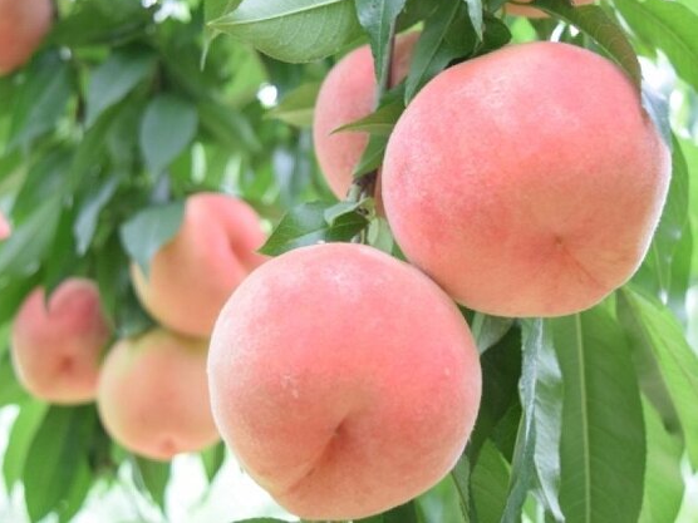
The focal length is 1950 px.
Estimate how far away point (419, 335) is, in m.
0.549
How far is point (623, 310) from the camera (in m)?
0.730
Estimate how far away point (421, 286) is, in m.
0.560
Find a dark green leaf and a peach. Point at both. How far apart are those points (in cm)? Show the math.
Dark green leaf: pixel (588, 24), depth ≈ 60.0 cm
Peach: pixel (526, 179), depth ≈ 55.0 cm
Offset in the image plane ≈ 5.6 cm
Depth offset = 60.0 − 55.0 = 5.0 cm
Total distance = √(offset in the image plane² + depth offset²) = √(5.6² + 5.0²) = 7.5 cm
